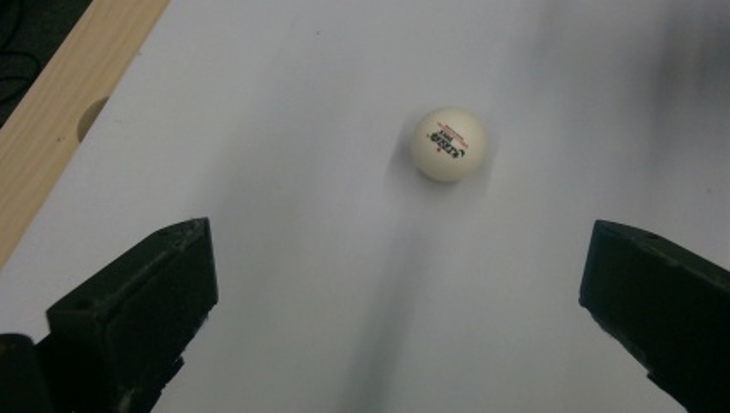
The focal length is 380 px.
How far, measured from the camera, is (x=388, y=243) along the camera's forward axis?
21.4cm

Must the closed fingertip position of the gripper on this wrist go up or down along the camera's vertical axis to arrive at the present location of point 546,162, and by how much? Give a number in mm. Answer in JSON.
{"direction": "up", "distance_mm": 34}

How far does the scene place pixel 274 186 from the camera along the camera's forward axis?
233 millimetres

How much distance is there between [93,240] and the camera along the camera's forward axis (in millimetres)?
231

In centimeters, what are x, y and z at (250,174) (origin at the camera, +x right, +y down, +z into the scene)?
(-7.3, -2.0, 23.7)

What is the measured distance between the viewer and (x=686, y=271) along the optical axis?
5.5 cm

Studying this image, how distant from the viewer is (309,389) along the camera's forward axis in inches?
7.58

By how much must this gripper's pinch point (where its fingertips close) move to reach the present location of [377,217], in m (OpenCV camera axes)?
(-0.002, -0.001, 0.106)

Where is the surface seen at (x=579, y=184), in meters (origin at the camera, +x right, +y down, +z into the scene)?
(0.124, -0.013, 0.215)

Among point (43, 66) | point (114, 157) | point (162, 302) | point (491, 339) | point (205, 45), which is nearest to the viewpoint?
point (162, 302)

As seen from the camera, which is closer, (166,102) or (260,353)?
(260,353)

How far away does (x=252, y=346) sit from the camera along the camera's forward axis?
0.202 metres

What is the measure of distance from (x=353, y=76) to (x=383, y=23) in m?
0.049

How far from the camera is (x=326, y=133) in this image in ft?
0.794

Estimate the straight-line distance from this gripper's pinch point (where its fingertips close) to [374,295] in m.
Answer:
0.101

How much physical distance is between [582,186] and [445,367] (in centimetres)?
12.9

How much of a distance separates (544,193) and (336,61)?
0.531 feet

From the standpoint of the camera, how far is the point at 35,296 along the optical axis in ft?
0.729

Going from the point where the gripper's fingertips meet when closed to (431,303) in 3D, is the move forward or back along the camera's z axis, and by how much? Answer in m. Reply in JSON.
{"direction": "forward", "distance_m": 0.088}

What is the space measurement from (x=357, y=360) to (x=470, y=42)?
21.6 cm

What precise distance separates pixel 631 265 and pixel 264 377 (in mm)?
184

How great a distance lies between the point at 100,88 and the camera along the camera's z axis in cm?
28.9

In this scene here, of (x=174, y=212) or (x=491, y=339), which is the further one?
(x=174, y=212)

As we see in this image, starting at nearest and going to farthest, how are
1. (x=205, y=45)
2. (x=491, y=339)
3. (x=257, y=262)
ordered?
(x=491, y=339) → (x=257, y=262) → (x=205, y=45)

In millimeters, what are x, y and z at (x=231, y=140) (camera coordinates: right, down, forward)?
(-88, -44, 247)

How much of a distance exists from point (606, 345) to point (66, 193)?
0.334 meters

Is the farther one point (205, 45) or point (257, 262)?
point (205, 45)
